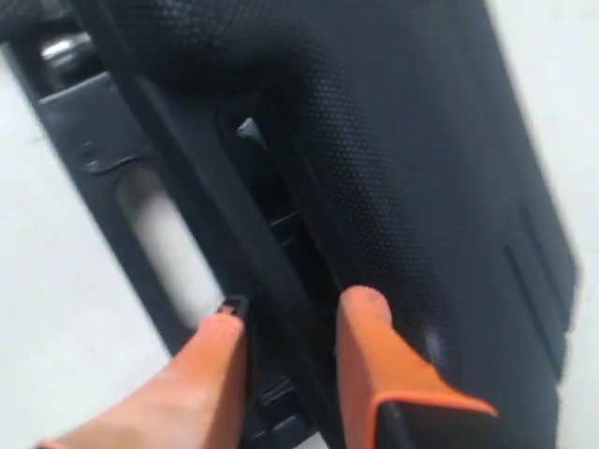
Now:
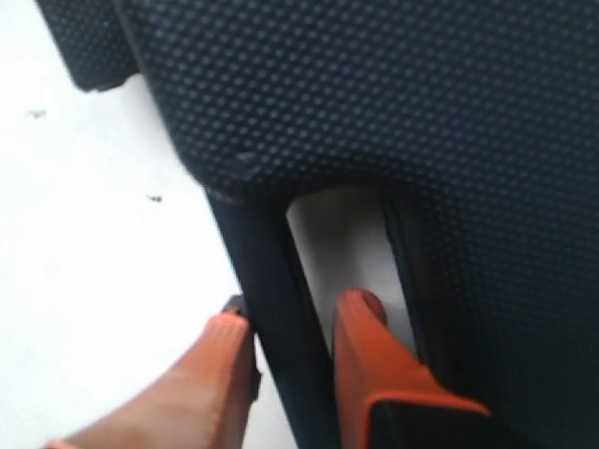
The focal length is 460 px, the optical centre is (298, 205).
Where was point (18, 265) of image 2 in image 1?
[14, 223]
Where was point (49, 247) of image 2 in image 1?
[36, 212]
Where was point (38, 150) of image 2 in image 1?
[40, 155]
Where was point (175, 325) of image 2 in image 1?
[108, 262]
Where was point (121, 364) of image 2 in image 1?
[70, 290]
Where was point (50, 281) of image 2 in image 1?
[32, 233]
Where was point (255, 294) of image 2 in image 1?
moved
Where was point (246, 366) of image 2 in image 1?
on the gripper
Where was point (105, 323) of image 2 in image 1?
[63, 261]
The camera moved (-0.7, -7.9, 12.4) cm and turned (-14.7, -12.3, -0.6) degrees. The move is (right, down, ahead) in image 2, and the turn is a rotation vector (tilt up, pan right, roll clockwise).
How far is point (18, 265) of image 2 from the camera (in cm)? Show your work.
Same point in image 1: (14, 223)
Lens distortion: small
With the camera's turn undone = (14, 223) rotated by (14.7, 12.3, 0.6) degrees = (132, 105)
Disparity in y = 105 - 265 = -160 px
Pixels from centre = 105 - 205 = -100 px
Depth = (focal length * move down - pixels from centre * move ahead) / disparity = (460 * (-7.9) - (-100) * 12.4) / (-160) = (-3634 - (-1240)) / (-160) = -2394 / (-160) = 15.0 cm
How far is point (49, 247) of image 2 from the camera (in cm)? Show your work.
Same point in image 1: (36, 212)
Lens distortion: small
With the camera's turn undone = (36, 212) rotated by (14.7, 12.3, 0.6) degrees = (150, 94)
Disparity in y = 94 - 247 = -153 px
Pixels from centre = 94 - 205 = -111 px
Depth = (focal length * move down - pixels from centre * move ahead) / disparity = (460 * (-7.9) - (-111) * 12.4) / (-153) = (-3634 - (-1376.4)) / (-153) = -2257.6 / (-153) = 14.8 cm
